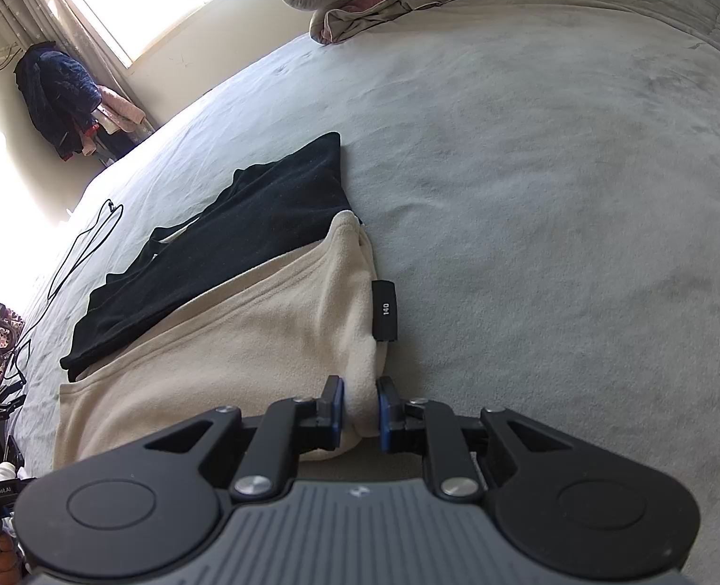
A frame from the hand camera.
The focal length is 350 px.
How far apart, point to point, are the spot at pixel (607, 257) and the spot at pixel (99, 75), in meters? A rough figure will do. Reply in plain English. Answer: Roughly 2.87 m in a straight line.
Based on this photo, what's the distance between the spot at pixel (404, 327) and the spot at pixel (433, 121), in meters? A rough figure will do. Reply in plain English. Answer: Straight line: 0.20 m.
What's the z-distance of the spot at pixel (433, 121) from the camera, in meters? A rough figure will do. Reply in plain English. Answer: Estimated at 0.28 m.
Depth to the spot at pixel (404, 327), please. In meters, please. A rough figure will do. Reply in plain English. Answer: Its depth is about 0.18 m.
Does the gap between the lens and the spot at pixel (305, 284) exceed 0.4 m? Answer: No
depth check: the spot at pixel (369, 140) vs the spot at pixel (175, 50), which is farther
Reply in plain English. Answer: It would be the spot at pixel (175, 50).
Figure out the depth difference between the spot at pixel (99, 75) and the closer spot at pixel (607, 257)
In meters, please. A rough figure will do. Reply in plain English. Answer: Just about 1.45 m.
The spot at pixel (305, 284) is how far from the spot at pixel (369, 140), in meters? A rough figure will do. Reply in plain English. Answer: It comes to 0.18 m.
